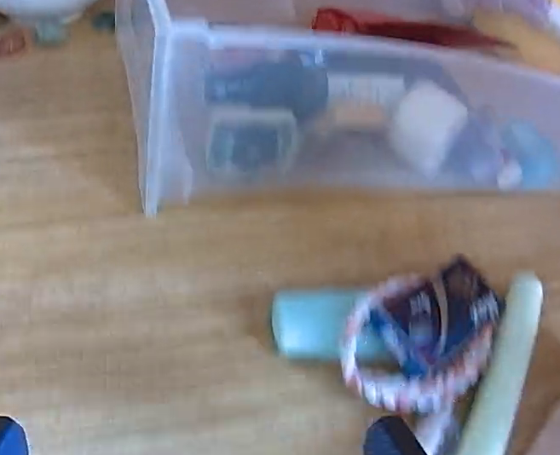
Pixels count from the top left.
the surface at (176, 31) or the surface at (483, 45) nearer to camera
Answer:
Looks like the surface at (176, 31).
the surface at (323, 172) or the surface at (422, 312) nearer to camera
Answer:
Looks like the surface at (422, 312).
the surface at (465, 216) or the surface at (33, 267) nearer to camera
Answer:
Looks like the surface at (33, 267).
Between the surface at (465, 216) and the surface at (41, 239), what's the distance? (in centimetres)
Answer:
Estimated: 18.8 cm.
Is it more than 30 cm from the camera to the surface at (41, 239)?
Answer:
no
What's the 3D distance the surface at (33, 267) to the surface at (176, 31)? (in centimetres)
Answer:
I'd say 9.3 cm.
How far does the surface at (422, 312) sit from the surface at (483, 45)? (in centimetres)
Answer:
Somewhere around 14.7 cm.
